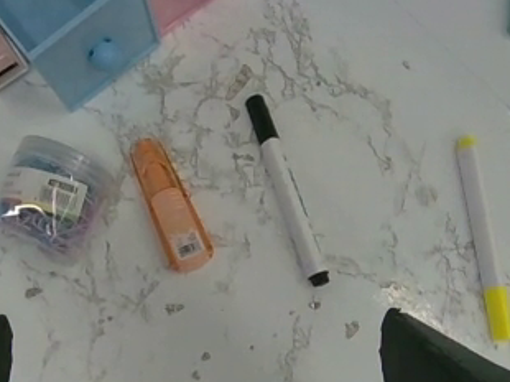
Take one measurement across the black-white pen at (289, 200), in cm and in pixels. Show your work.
Physical size ≈ 12.3 cm
Opposite edges: (253, 95), (319, 285)
Apparent size = √((319 − 253)² + (285 − 95)²) = 201 px
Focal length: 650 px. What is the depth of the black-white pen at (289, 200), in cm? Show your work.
Distance = focal length × physical size ÷ apparent size = 650 × 12.3 ÷ 201 = 39.8 cm
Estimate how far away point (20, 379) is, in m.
0.377
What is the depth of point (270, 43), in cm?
41.3
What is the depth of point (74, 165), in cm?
34.6
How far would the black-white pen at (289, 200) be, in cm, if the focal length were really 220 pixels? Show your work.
Distance = focal length × physical size ÷ apparent size = 220 × 12.3 ÷ 201 = 13.5 cm
